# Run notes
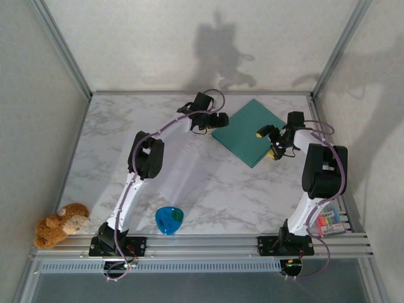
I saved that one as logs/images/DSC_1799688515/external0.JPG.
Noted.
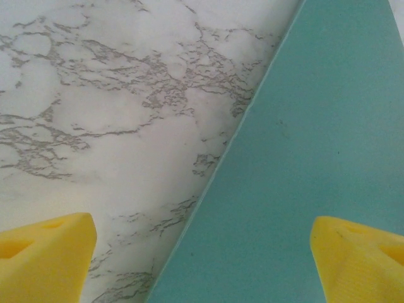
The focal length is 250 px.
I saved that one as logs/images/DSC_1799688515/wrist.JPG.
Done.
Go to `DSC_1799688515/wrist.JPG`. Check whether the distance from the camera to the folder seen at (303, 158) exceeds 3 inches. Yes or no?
Yes

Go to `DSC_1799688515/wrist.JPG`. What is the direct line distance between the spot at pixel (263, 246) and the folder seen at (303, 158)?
Best guess: 2.3 inches.

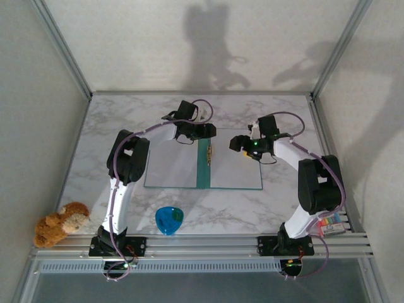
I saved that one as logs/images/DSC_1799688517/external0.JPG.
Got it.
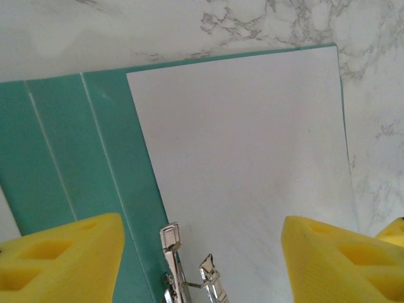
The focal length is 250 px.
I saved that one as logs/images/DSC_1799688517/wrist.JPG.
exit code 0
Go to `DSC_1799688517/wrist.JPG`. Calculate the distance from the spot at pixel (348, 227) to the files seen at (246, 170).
Around 6.9 inches, point to point.

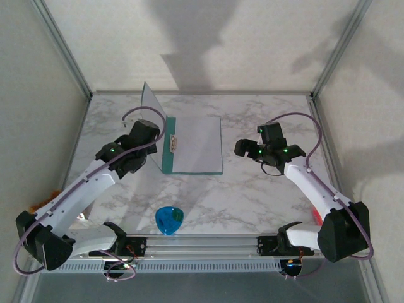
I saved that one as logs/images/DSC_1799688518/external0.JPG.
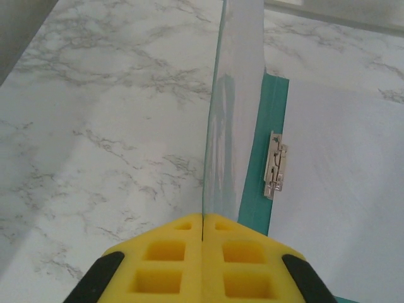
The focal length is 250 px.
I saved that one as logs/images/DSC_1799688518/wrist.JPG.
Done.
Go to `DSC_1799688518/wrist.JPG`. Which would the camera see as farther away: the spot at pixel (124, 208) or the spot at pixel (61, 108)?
The spot at pixel (61, 108), it's more distant.

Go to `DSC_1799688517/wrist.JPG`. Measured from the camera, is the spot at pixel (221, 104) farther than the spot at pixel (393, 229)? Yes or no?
No

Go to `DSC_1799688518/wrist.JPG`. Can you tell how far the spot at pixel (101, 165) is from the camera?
13.4 inches.

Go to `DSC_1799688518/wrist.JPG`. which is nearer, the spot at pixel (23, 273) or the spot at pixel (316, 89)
I'd say the spot at pixel (23, 273).

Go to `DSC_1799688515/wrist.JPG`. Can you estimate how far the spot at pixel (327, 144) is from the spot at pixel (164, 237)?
approx 4.7 inches

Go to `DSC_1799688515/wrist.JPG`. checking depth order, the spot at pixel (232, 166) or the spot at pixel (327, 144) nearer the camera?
Looks like the spot at pixel (232, 166).

